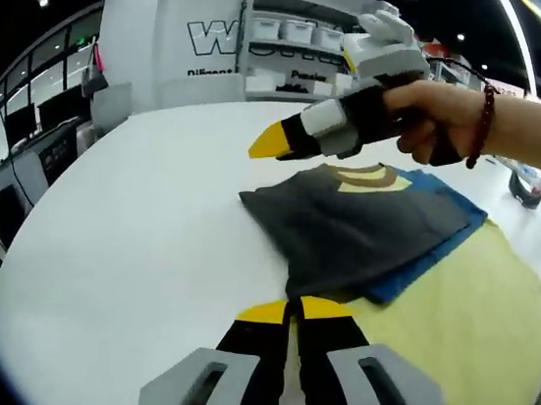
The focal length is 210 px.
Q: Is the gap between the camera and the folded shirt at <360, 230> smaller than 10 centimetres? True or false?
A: false
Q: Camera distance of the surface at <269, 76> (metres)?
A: 1.806 metres
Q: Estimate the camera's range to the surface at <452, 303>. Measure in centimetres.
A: 10.8 centimetres
